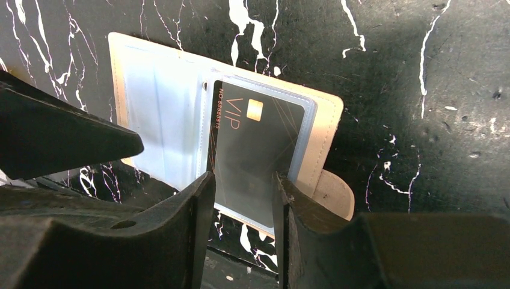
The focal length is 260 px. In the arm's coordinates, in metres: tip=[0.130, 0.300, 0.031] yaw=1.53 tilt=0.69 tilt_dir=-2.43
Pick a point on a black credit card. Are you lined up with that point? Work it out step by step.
Black credit card: pixel (255, 120)
Where the gripper would land, going straight down: (252, 168)
Gap right in the picture ≈ 0.002 m
Gap up in the picture ≈ 0.031 m
Picture right, in the arm's axes = (cos(yaw), sin(yaw)) = (cos(1.53), sin(1.53)) = (0.041, 0.999)
Picture up, in the arm's axes = (-sin(yaw), cos(yaw)) = (-0.999, 0.041)
Move = gap right × picture right + gap up × picture up = 0.002 × (0.041, 0.999) + 0.031 × (-0.999, 0.041) = (-0.031, 0.003) m
Goal = tip + move = (0.130, 0.300) + (-0.031, 0.003) = (0.099, 0.303) m
Distance to move = √((-0.031)² + 0.003²) = 0.031 m
Lined up (within 0.02 m)? 0.031 ≥ 0.02, so no
